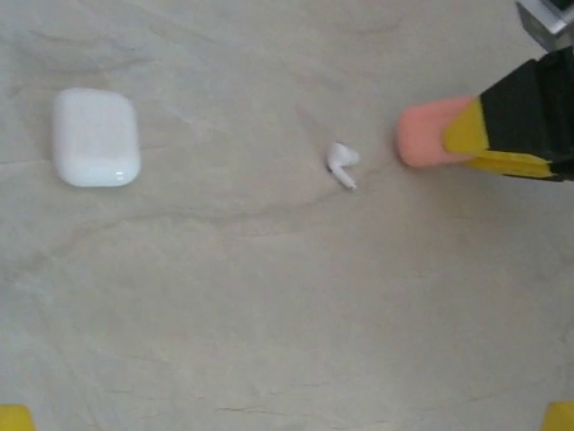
- Relative to point (232, 263), how far back does point (79, 12) sit in metres?
- 0.050 metres
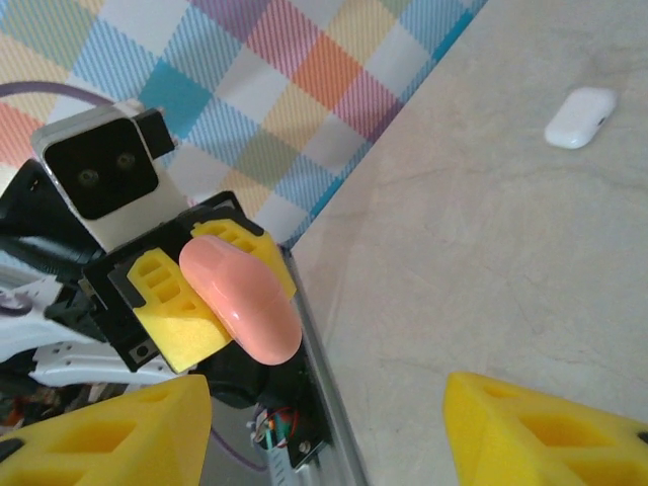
- Relative to point (126, 174), how far back does point (239, 136) sit in metres?
- 0.471 metres
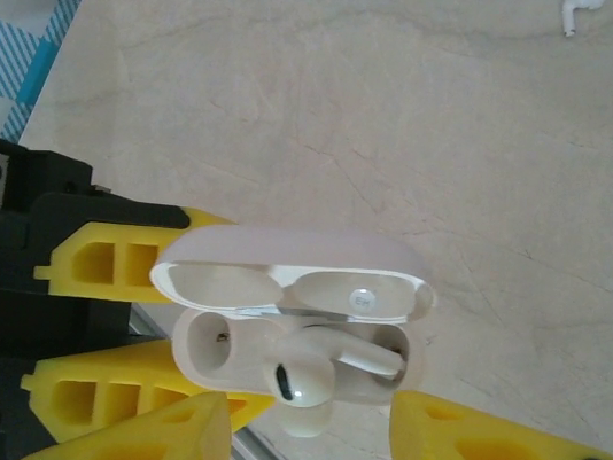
- Relative to point (560, 305), how far back does point (6, 59) sit in metres?
- 0.239 metres
